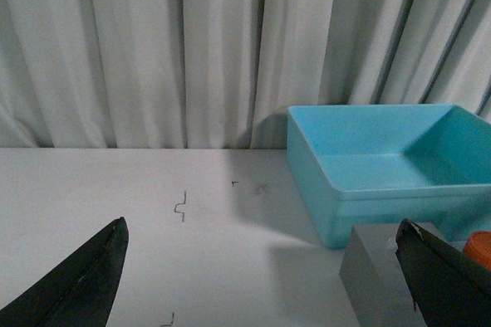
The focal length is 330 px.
Question: Tell me which way, left or right, the TCP should go for the gray cube at (368, 265).
Answer: Right

Question: Is the gray cube at (368, 265) higher or lower than the gripper's aim point in the wrist camera, and by what distance?
Answer: 18.4 cm down

